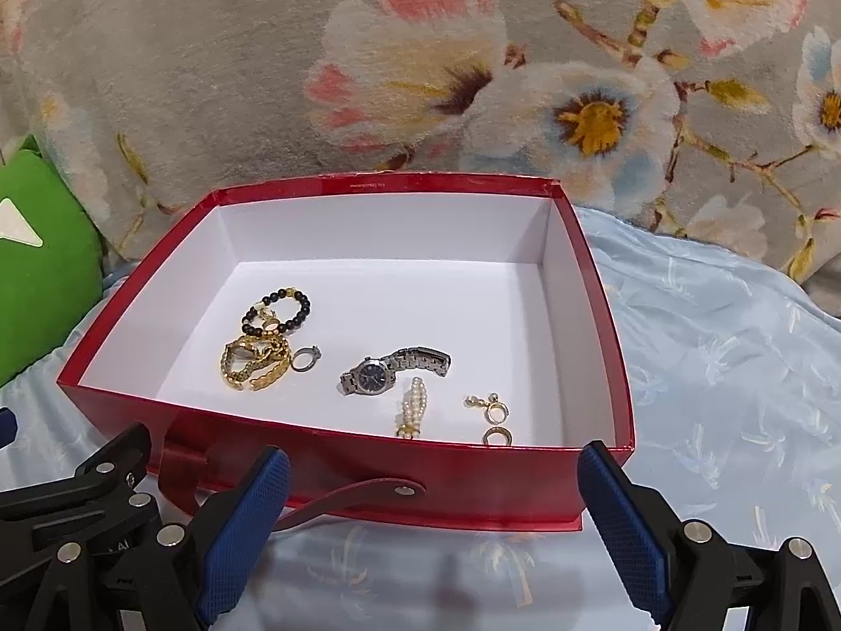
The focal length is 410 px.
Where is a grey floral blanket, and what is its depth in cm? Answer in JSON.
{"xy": [736, 76], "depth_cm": 24.0}
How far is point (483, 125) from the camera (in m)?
0.33
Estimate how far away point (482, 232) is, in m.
0.35
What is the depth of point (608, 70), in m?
0.27
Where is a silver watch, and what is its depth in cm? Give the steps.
Pixel: (373, 377)
Edges: (342, 384), (446, 354)
Span in pixels = √((446 - 342)² + (384 - 354)²) = 108 px
True span ≈ 7.7 cm
Depth = focal length × true span / span in pixels = 410 × 7.7 / 108 = 29.2 cm
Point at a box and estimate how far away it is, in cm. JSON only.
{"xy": [478, 268], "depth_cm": 36.9}
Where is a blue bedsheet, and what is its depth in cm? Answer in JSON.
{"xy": [780, 421], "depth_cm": 24.9}
